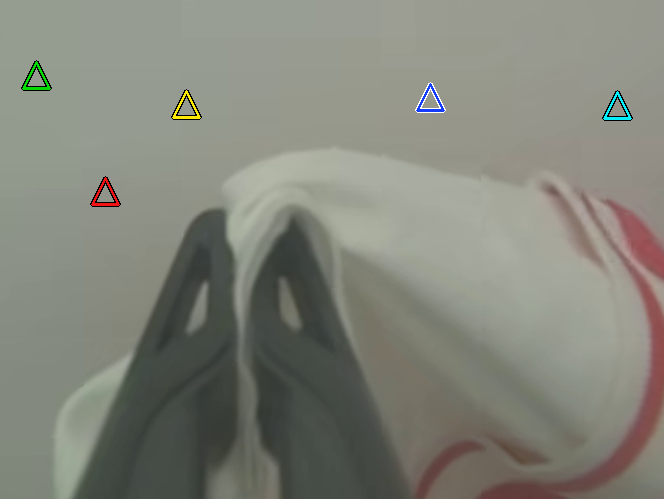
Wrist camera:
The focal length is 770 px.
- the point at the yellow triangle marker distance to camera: 270 mm.
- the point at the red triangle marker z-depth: 283 mm.
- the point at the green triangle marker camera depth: 259 mm.
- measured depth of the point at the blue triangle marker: 277 mm.
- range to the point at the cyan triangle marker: 287 mm.
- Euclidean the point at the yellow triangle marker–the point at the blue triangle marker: 88 mm.
